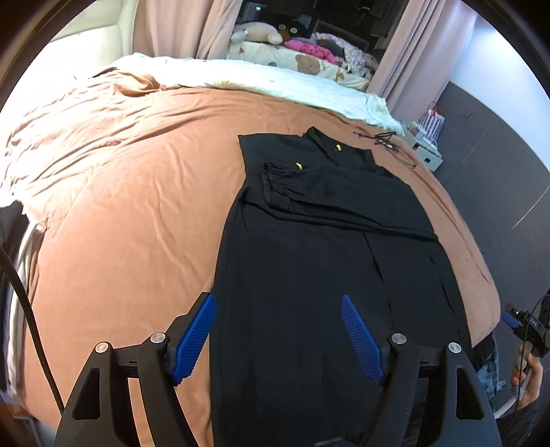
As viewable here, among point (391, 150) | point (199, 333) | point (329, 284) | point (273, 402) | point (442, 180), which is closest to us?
point (199, 333)

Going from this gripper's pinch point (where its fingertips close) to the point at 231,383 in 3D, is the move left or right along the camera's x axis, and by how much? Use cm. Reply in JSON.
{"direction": "left", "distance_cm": 4.9}

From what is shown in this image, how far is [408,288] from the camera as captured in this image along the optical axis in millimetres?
347

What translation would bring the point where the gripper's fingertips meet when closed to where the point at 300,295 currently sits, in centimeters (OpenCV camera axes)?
(3.5, 4.6, 15.6)

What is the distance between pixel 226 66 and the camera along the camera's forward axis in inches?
32.09

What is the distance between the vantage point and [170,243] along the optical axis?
0.29 metres

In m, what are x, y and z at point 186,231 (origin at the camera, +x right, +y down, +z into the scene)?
(-0.139, -0.011, 0.311)

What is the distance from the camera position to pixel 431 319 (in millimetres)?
317

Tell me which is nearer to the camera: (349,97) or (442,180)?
(349,97)

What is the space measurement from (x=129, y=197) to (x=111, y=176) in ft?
0.30

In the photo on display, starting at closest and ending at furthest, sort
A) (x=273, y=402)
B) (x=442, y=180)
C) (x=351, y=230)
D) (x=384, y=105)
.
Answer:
(x=273, y=402)
(x=351, y=230)
(x=384, y=105)
(x=442, y=180)

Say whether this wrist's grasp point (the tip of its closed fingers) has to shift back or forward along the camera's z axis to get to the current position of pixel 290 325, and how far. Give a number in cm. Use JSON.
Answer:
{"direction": "forward", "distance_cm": 12.8}

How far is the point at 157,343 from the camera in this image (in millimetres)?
67

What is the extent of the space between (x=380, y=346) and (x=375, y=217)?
0.42 m

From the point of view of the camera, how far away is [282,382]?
0.691ft

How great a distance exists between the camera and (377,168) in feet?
1.94

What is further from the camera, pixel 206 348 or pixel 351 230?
pixel 351 230

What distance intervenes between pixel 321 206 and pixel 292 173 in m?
0.10

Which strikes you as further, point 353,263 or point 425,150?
point 425,150

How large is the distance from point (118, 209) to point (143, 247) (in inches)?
4.11

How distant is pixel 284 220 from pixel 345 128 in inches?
25.29

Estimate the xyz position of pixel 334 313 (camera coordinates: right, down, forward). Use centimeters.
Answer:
(8.5, 10.9, 28.4)

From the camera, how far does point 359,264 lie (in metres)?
0.35

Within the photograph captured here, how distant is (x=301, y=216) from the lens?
37.5 centimetres

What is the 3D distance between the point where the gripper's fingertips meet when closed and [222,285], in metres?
0.15

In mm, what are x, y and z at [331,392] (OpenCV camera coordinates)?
(73, 200, 214)

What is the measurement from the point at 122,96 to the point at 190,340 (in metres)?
0.85
